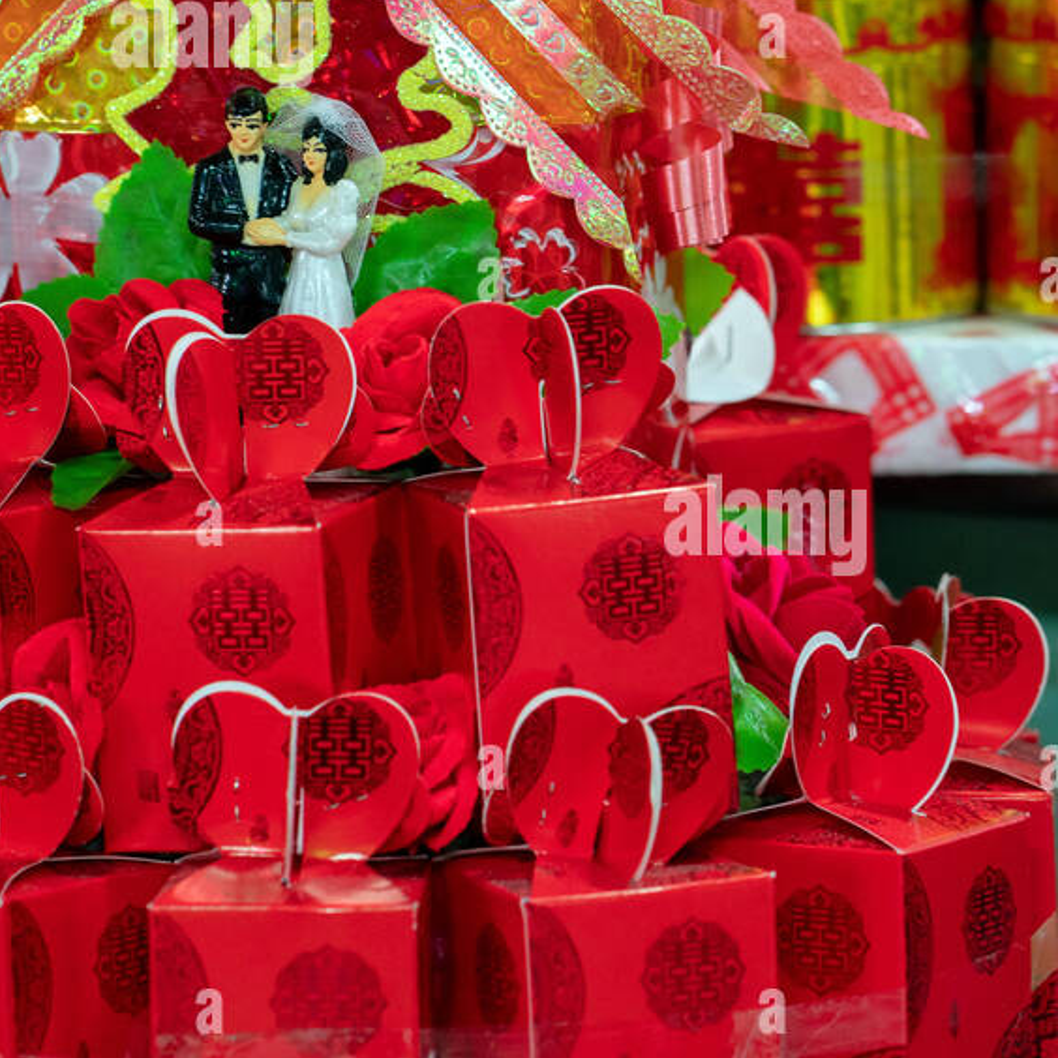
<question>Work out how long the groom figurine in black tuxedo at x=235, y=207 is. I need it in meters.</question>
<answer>0.052</answer>
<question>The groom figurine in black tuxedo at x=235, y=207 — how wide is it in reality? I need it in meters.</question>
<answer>0.020</answer>
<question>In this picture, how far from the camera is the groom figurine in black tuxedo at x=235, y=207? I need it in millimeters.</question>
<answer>995</answer>
